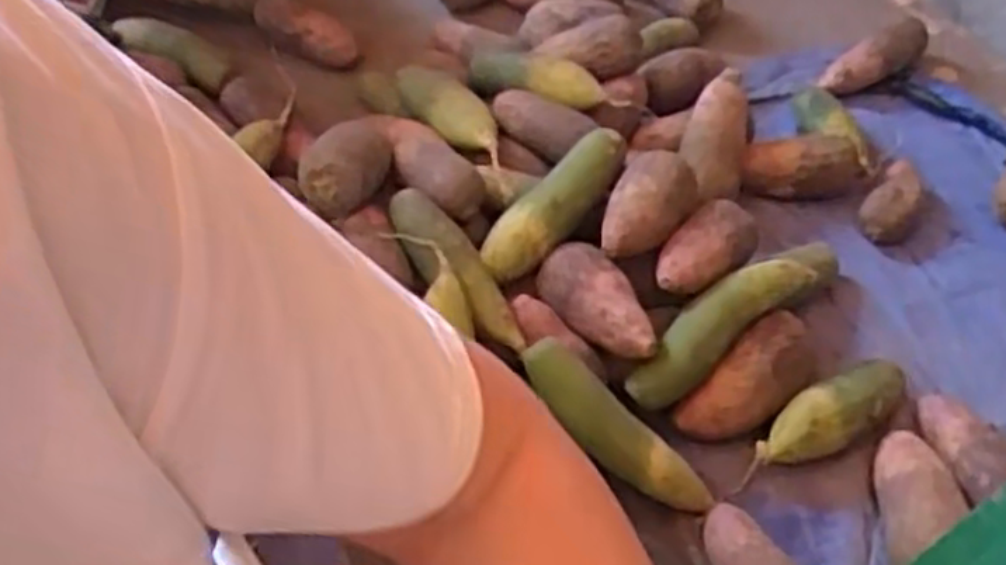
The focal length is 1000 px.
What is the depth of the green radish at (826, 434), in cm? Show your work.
Edge pixels: (731, 493), (902, 371)
True size ≈ 20.6 cm
Size in the image = √((902 − 731)² + (493 − 371)²) = 210 px
Distance from the camera = focal length × true size ÷ size in the image = 1000 × 20.6 ÷ 210 = 98.1 cm
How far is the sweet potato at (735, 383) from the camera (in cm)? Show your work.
Edge pixels: (688, 435), (803, 321)
True size ≈ 15.9 cm
Size in the image = √((803 − 688)² + (435 − 321)²) = 162 px
Distance from the camera = focal length × true size ÷ size in the image = 1000 × 15.9 ÷ 162 = 98.1 cm
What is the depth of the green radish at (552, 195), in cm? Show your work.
Edge pixels: (488, 269), (624, 139)
True size ≈ 19.0 cm
Size in the image = √((624 − 488)² + (269 − 139)²) = 188 px
Distance from the camera = focal length × true size ÷ size in the image = 1000 × 19.0 ÷ 188 = 101.1 cm
